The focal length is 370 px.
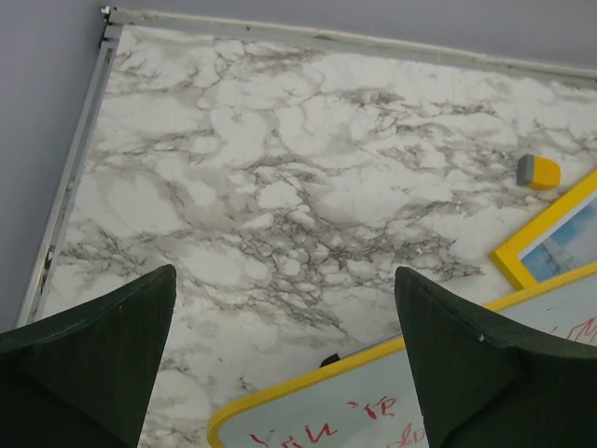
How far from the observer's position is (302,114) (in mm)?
532

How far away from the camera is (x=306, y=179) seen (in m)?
0.50

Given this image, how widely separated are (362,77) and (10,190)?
1.615 feet

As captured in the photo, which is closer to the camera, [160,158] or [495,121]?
[160,158]

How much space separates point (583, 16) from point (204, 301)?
25.52 inches

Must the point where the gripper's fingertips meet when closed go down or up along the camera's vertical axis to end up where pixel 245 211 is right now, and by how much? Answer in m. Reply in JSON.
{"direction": "up", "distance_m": 0.041}

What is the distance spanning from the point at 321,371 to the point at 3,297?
1.416 ft

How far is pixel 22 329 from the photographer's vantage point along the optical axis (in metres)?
0.08

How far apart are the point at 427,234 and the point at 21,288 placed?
0.53 m

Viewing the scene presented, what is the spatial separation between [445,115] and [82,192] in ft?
1.72

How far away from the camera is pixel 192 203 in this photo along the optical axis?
48.4 cm

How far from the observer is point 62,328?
84 millimetres

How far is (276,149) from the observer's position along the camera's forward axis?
1.686 ft

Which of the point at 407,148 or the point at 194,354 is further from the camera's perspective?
the point at 407,148

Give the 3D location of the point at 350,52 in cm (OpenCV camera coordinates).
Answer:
(7.6, -27.4, 56.8)

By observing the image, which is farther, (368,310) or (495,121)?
(495,121)

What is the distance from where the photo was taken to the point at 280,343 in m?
0.45

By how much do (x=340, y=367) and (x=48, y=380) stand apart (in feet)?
0.54

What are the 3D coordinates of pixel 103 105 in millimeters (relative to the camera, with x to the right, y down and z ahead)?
(-282, -174, 514)

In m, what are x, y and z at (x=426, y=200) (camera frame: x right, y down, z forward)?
(0.174, -0.039, 0.508)

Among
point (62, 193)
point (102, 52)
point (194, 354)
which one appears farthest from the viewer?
point (102, 52)

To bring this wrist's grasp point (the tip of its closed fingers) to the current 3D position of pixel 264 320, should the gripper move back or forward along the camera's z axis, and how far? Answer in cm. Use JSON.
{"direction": "forward", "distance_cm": 30.1}

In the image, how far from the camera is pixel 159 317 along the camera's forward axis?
0.430 ft

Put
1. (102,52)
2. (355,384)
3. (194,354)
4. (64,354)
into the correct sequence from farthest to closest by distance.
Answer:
(102,52) > (194,354) > (355,384) > (64,354)

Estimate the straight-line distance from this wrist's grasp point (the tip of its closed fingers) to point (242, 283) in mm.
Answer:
323

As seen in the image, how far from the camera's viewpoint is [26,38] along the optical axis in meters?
0.43

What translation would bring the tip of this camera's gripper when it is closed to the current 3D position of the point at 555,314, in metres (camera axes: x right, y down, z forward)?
(0.187, 0.042, 0.107)
